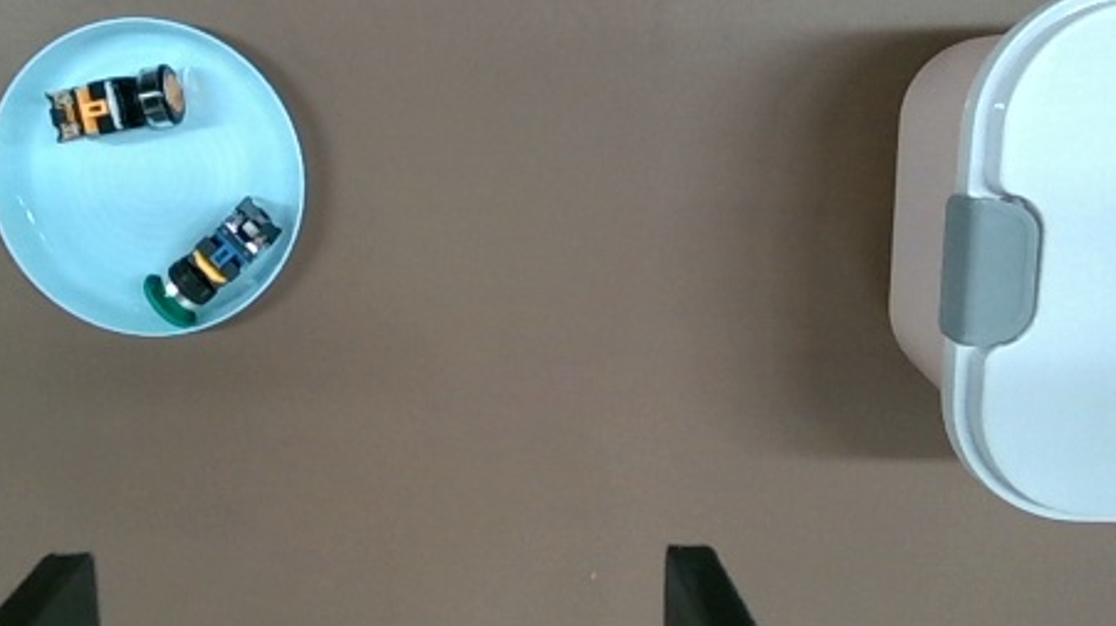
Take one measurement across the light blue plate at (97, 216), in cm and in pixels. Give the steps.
Real span ≈ 18.2 cm
Opposite edges: (145, 21), (145, 335)
Span in the image = 335 - 21 = 314 px
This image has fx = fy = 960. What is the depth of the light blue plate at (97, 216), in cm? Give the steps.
Distance from the camera = focal length · real span / span in the image = 960 · 18.2 / 314 = 55.6 cm
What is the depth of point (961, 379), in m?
0.419
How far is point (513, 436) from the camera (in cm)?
58.3
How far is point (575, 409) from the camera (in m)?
0.578
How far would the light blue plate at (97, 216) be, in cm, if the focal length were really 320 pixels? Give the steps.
Distance from the camera = focal length · real span / span in the image = 320 · 18.2 / 314 = 18.5 cm
